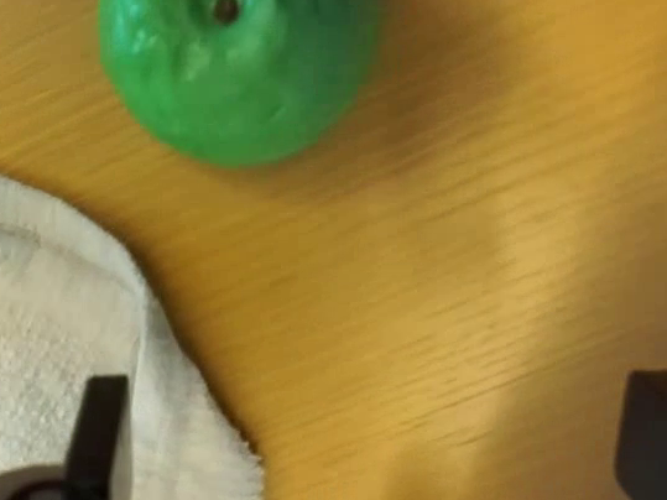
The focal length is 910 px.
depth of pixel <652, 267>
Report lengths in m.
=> Around 0.300m.
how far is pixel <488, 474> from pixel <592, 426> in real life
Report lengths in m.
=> Around 0.037m.
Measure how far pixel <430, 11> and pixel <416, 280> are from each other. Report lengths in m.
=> Around 0.084m.
